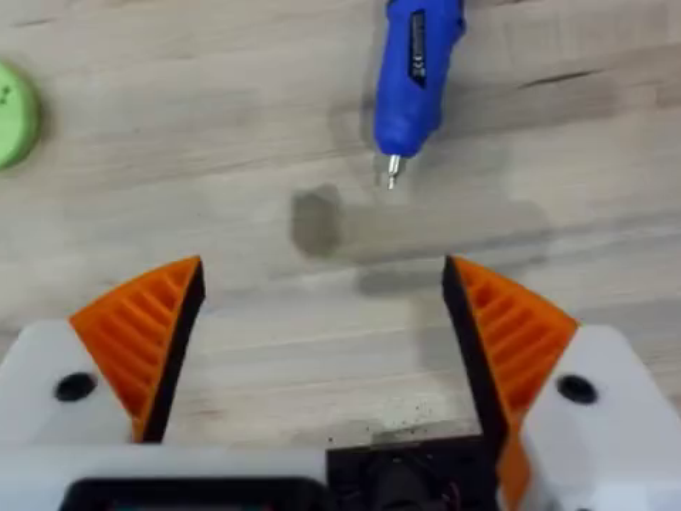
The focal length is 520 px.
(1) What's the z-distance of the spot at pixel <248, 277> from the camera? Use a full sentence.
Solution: The camera sees the spot at pixel <248, 277> at a depth of 16.9 inches.
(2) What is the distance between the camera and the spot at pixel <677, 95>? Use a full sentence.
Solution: From the viewpoint of this photo, the spot at pixel <677, 95> is 15.6 inches away.
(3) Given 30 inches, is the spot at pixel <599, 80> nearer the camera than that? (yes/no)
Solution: Yes
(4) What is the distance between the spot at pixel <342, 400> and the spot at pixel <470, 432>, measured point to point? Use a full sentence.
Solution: The spot at pixel <342, 400> and the spot at pixel <470, 432> are 4.4 inches apart.
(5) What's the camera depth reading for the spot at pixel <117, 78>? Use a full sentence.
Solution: The scene depth at the spot at pixel <117, 78> is 16.0 inches.
